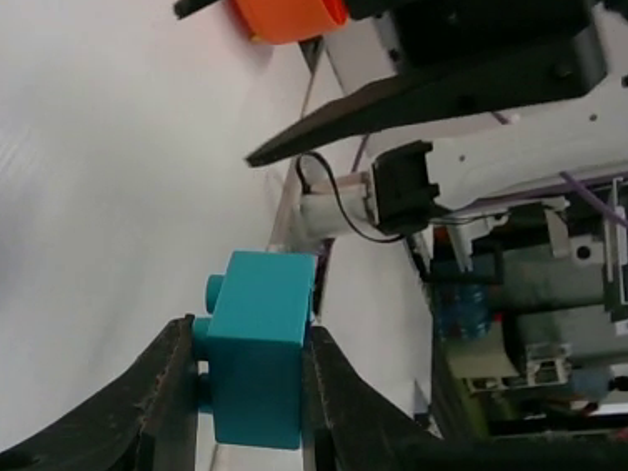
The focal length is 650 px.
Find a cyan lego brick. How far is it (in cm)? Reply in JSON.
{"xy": [259, 348], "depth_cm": 12.9}
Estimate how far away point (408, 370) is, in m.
1.062
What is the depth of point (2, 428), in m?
0.320
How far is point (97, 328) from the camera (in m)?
0.397
